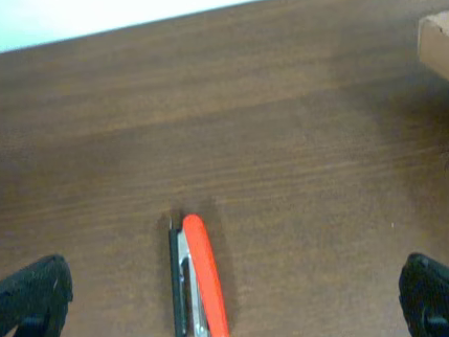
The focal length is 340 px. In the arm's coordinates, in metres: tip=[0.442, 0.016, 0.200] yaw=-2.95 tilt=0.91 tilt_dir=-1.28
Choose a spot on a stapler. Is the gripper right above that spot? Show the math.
Stapler: pixel (201, 322)
Where the gripper would land: (267, 297)
Error right in the picture ≈ -0.052 m
Error up in the picture ≈ -0.018 m
Picture right, in the arm's axes = (cos(yaw), sin(yaw)) = (cos(-2.95), sin(-2.95)) = (-0.982, -0.190)
Picture up, in the arm's axes = (-sin(yaw), cos(yaw)) = (0.190, -0.982)
Move = error right × picture right + error up × picture up = -0.052 × (-0.982, -0.190) + (-0.018) × (0.190, -0.982) = (0.048, 0.028) m
Goal = tip + move = (0.442, 0.016) + (0.048, 0.028) = (0.490, 0.044) m
Distance to move = √(0.048² + 0.028²) = 0.056 m
Lined up (within 0.02 m)? 0.056 ≥ 0.02, so no
